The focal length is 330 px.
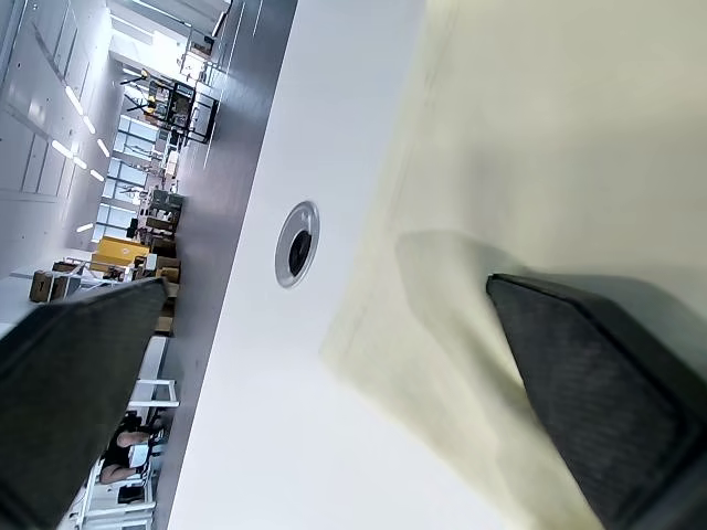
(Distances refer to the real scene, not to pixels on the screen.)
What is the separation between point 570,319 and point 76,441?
0.093 m

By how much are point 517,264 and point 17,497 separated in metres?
0.112

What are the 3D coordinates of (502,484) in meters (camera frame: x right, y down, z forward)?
(0.038, 0.052, 0.085)

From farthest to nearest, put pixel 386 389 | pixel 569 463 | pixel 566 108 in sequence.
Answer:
pixel 386 389
pixel 566 108
pixel 569 463

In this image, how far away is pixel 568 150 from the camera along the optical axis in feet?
0.291

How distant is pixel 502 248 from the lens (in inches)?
3.88

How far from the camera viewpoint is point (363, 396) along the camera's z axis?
0.468 feet

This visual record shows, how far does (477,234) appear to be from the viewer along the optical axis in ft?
0.350

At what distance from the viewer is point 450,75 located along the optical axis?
13.5cm

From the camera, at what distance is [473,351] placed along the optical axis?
0.326 feet

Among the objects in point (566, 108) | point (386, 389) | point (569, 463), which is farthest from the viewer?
point (386, 389)

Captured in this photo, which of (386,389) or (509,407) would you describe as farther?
(386,389)

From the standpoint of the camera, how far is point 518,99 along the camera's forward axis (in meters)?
0.105

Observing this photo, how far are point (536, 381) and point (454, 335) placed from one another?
3.6 cm

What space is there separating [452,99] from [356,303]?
0.096 metres

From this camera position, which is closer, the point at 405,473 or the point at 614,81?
the point at 614,81

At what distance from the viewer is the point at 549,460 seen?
0.077 meters

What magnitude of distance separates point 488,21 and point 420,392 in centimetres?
13.7

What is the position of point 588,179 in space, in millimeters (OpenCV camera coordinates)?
(59, -25, 83)

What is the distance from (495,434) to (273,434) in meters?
0.180

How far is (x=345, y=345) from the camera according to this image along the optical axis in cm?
16.6

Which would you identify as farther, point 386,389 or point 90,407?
point 386,389

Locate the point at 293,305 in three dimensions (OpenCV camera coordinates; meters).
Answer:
(-0.044, 0.019, 0.247)
